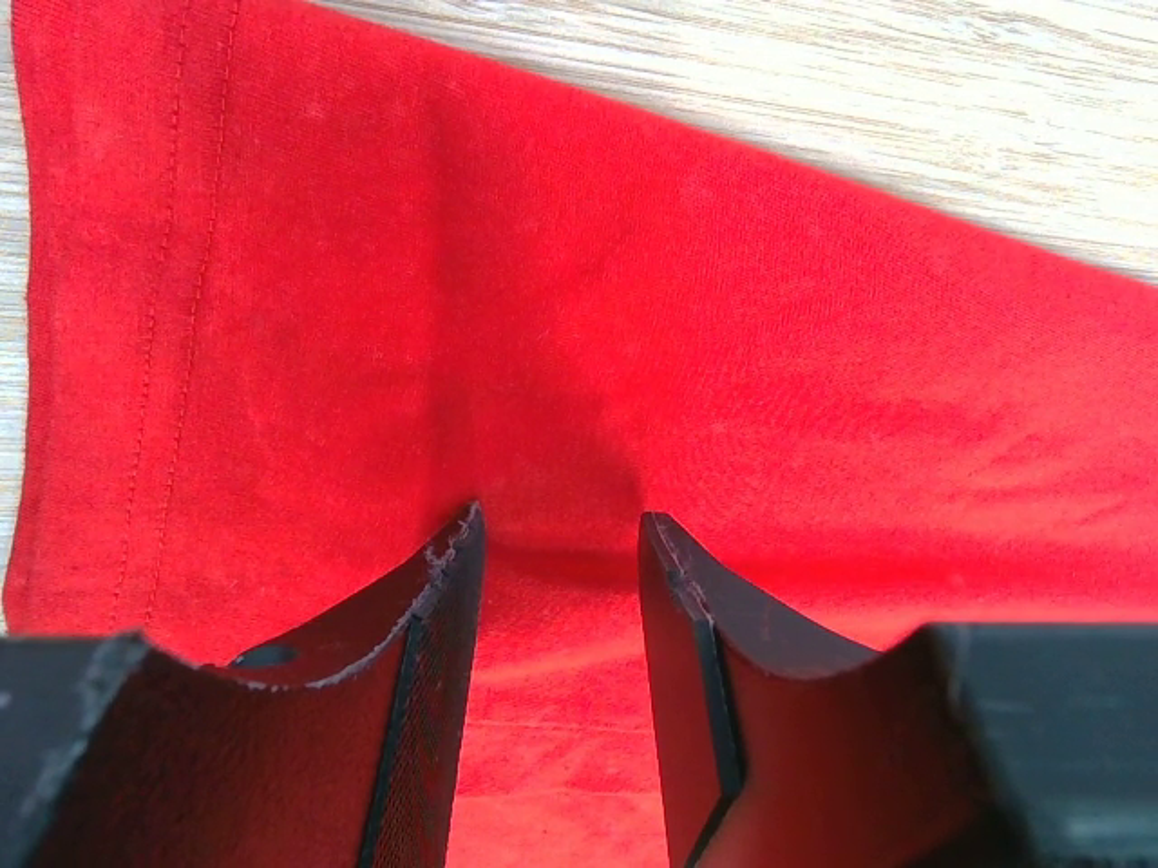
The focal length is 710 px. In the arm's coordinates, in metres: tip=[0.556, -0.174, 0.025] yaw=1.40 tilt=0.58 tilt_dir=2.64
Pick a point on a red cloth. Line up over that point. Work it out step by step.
Red cloth: at (368, 279)
Going straight down, the gripper lands at: (560, 516)
Offset right in the image: about -0.035 m
Offset up in the image: about 0.051 m
Image right, in the arm's axes = (cos(yaw), sin(yaw)) = (cos(1.40), sin(1.40)) = (0.170, 0.985)
Image up, in the arm's axes = (-sin(yaw), cos(yaw)) = (-0.985, 0.170)
Move = offset right * image right + offset up * image up = -0.035 * (0.170, 0.985) + 0.051 * (-0.985, 0.170) = (-0.056, -0.026) m
Target = tip + move = (0.556, -0.174) + (-0.056, -0.026) = (0.500, -0.200) m
Distance to move = sqrt((-0.056)^2 + (-0.026)^2) = 0.062 m
Lined up before the move (within 0.02 m)? 0.062 >= 0.02, so no
